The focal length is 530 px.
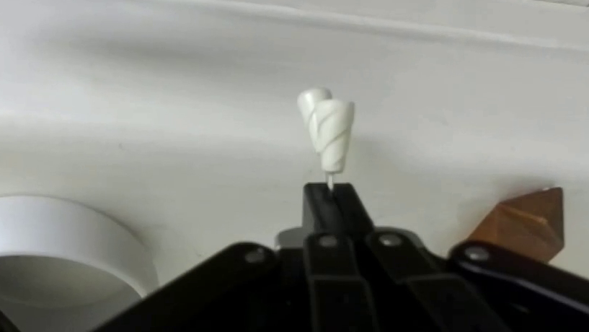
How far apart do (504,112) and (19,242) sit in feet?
0.645

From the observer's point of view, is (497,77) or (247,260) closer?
(247,260)

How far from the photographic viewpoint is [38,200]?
7.38 inches

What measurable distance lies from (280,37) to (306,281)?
0.138 metres

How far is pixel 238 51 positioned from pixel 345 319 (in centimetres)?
14.0

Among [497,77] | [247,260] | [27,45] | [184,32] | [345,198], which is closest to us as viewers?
[247,260]

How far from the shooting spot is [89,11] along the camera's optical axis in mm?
204

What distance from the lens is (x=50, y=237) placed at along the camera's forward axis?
177mm

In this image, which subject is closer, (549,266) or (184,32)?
(549,266)

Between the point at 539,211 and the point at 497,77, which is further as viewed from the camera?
the point at 497,77

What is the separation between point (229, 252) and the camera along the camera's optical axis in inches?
4.75

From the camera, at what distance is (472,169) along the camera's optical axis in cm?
21.9

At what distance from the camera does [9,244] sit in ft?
0.559

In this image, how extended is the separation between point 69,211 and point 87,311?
0.255ft

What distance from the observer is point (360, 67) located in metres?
0.223

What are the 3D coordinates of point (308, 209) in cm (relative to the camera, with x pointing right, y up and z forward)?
(0.4, -1.3, 15.7)

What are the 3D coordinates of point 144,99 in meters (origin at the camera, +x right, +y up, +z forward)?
(-0.054, 0.024, 0.185)

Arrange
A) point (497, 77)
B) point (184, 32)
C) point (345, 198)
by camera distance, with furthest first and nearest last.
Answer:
point (497, 77), point (184, 32), point (345, 198)

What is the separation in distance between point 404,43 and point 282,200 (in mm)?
95

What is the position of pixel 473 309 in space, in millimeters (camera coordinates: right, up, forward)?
(31, -26, 99)

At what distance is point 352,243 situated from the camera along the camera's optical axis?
0.132m

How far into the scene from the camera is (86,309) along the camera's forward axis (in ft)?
0.804
